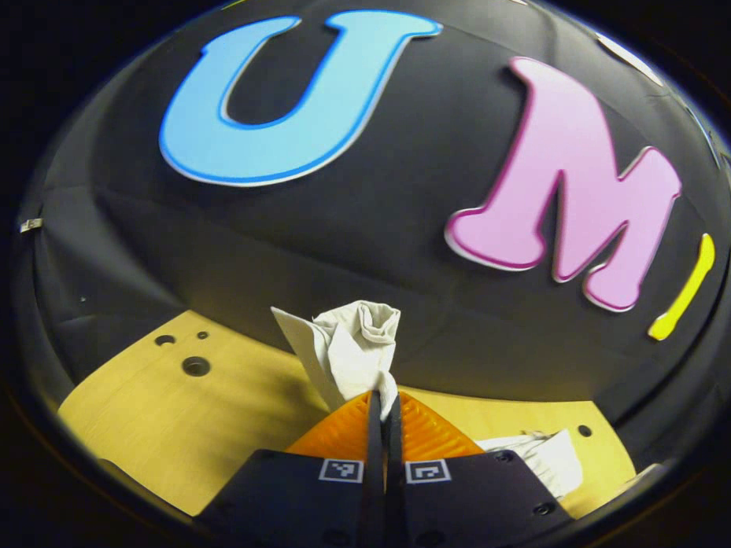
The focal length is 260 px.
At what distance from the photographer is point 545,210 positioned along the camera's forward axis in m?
0.190

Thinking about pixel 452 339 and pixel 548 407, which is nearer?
pixel 452 339

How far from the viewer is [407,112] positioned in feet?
0.575

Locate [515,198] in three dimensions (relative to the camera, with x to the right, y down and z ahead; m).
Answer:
(0.135, -0.081, 0.192)

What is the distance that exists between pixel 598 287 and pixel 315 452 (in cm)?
34.5

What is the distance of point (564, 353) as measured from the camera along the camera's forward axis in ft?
0.919

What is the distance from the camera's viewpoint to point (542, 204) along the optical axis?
188 mm

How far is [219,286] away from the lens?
0.338 meters

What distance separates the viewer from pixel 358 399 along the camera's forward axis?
4.69 inches

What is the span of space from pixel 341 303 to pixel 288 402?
21.1 centimetres

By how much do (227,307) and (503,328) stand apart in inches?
16.26

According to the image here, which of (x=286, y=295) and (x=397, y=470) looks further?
(x=286, y=295)

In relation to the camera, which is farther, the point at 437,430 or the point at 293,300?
the point at 293,300

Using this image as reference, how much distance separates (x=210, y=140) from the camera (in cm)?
20.3

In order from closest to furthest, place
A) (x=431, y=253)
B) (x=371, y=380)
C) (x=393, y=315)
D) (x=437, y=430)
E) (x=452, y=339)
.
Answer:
(x=437, y=430) → (x=371, y=380) → (x=393, y=315) → (x=431, y=253) → (x=452, y=339)

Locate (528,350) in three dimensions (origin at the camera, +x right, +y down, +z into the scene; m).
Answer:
(0.229, 0.122, 0.287)

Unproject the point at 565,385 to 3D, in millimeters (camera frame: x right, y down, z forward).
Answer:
(397, 254, 338)

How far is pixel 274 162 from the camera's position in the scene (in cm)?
21.2

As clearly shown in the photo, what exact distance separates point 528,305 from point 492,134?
0.216 meters

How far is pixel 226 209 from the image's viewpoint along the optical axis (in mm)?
254

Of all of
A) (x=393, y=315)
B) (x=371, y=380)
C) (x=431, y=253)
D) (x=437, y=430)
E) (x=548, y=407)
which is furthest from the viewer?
(x=548, y=407)

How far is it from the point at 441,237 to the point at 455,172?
0.235 ft

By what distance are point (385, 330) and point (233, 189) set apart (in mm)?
230
